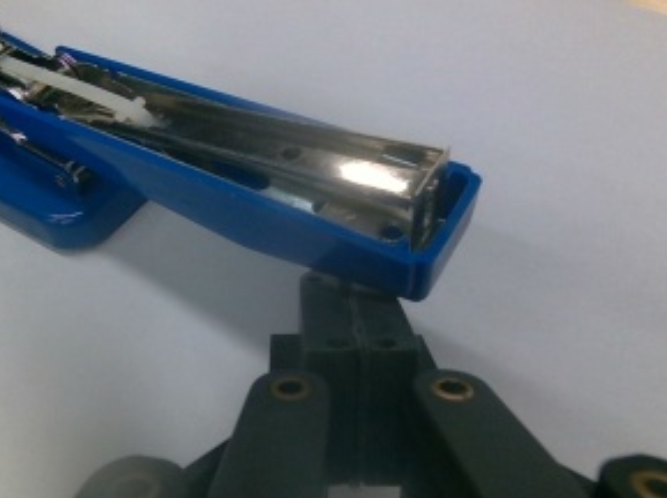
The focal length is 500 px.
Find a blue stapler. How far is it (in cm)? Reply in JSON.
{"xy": [63, 137], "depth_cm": 11.5}
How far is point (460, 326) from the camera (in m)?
0.12
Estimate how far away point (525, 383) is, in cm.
11.3
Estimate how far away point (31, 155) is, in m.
0.13
